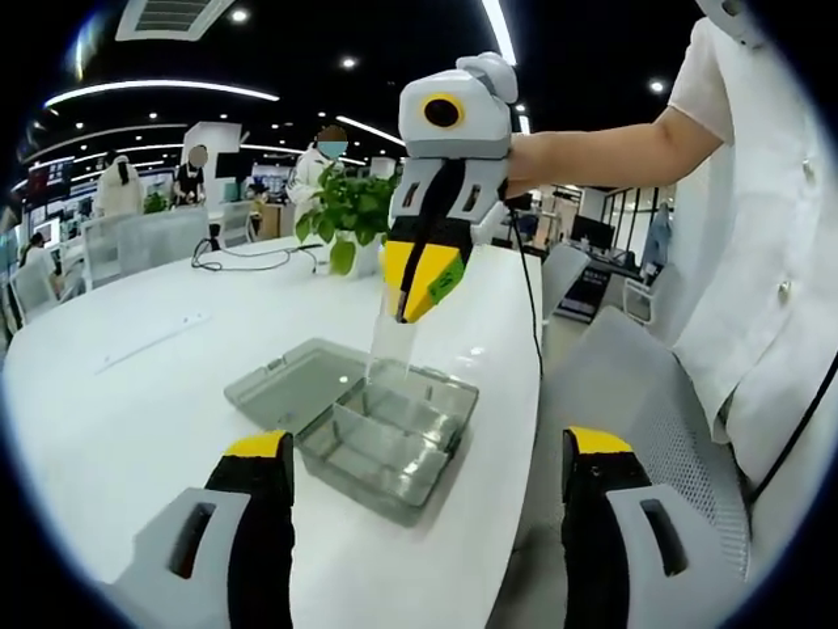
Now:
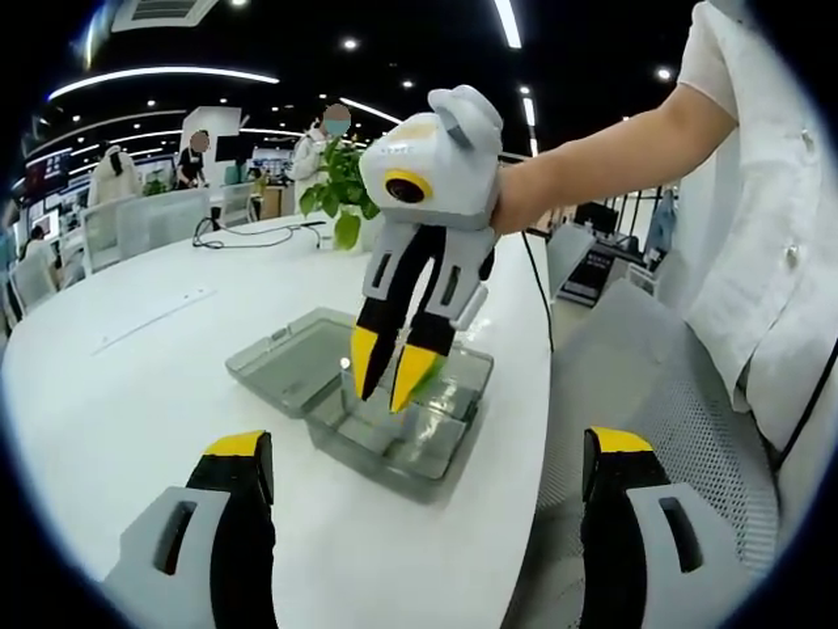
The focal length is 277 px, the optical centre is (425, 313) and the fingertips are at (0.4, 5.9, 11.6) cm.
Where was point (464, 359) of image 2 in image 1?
[450, 391]
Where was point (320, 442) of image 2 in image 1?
[312, 468]
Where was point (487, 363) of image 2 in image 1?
[472, 395]
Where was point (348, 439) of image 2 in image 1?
[338, 467]
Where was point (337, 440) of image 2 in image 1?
[327, 467]
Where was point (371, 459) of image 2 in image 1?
[359, 485]
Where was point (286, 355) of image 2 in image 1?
[281, 385]
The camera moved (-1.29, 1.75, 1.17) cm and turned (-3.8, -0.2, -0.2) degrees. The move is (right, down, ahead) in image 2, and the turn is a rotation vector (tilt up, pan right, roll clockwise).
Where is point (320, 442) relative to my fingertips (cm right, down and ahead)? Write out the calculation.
Same point in image 1: (312, 468)
Lens distortion: too large to triangulate
Depth ~ 19.4 cm
Right of the camera ~ -8.5 cm
Down from the camera ~ 10.4 cm
From the fingertips = (right, down, depth) - fingertips = (-8.5, 10.4, 19.4) - (0.4, 5.9, 11.6) = (-8.9, 4.5, 7.8) cm
Is that point where the fingertips would close? no
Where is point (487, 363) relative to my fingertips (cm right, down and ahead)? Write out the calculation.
Same point in image 1: (472, 395)
Lens distortion: small
With the camera's turn undone = (472, 395) rotated by (3.8, 0.2, 0.2) degrees = (472, 376)
Parallax in x = 472 - 487 = -15 px
Pixels from centre = 472 - 425 = 47 px
Depth = (focal length * move right - pixels from centre * move ahead) / parallax = (277 * (-1.29) - 47 * 1.17) / (-15) = (-357.33 - 54.99) / (-15) = -412.32 / (-15) = 27.5 cm
Right of the camera ~ 6.4 cm
Down from the camera ~ 5.2 cm
From the fingertips = (right, down, depth) - fingertips = (6.4, 5.2, 27.5) - (0.4, 5.9, 11.6) = (6.0, -0.7, 15.9) cm
Is that point where the fingertips would close? no
